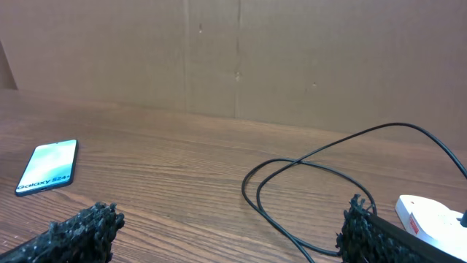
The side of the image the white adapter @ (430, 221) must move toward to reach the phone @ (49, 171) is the left.
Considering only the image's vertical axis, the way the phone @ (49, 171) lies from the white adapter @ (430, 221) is up.
